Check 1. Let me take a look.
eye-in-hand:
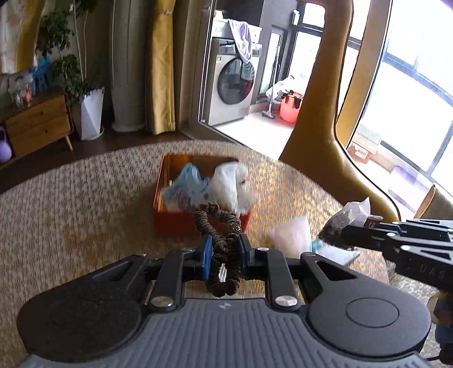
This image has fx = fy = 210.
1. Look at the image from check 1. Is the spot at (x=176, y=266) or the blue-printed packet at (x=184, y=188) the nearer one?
The spot at (x=176, y=266)
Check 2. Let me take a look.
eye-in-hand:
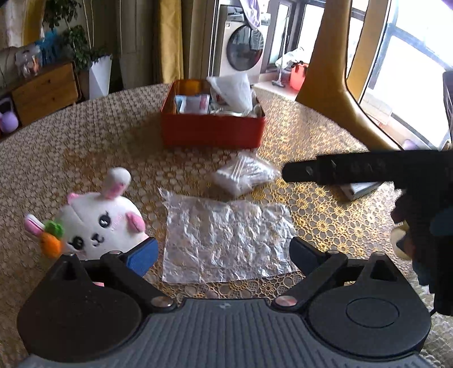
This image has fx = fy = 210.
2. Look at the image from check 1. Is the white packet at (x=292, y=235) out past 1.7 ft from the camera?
Nope
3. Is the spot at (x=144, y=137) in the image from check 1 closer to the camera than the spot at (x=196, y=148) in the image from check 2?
Nope
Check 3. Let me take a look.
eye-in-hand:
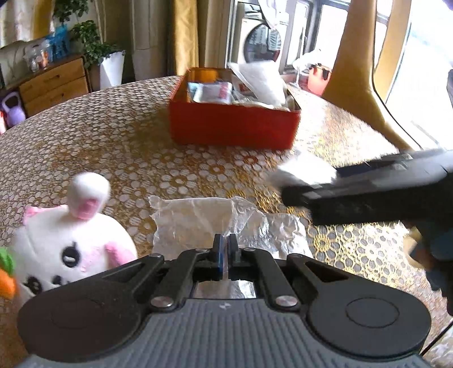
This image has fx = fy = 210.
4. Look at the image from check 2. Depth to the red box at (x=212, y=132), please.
1 ft
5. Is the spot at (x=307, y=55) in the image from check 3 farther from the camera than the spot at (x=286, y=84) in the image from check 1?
Nope
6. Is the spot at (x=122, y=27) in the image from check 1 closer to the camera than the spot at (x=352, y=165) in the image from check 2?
Nope
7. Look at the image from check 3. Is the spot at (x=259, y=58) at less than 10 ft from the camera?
Yep
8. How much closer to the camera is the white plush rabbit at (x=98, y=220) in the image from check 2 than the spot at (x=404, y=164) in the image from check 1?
5 ft
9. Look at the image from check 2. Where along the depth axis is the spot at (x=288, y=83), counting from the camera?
7 ft
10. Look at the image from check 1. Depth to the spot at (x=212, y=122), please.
6 ft
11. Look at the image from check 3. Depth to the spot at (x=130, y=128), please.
1 ft
